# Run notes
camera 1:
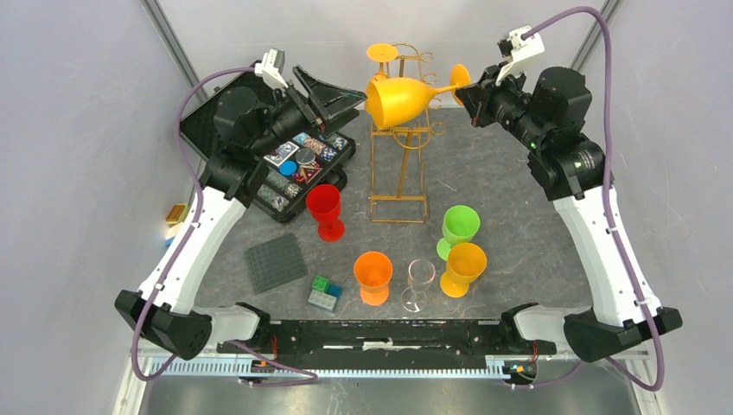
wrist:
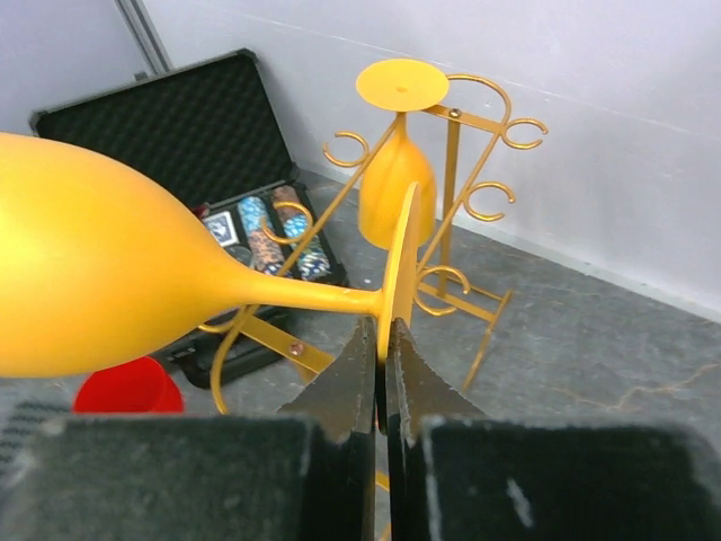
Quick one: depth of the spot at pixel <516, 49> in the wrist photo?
roughly 524 mm
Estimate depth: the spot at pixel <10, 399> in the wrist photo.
roughly 667 mm
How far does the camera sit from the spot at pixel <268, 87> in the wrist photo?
roughly 798 mm
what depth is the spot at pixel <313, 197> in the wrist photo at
roughly 816 mm
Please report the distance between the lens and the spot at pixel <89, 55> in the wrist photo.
roughly 798 mm
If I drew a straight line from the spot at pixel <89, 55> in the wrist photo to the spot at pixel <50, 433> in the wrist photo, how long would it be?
roughly 935 mm
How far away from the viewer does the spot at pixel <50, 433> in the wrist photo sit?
roughly 36 mm
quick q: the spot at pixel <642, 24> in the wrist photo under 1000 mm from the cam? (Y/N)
Y
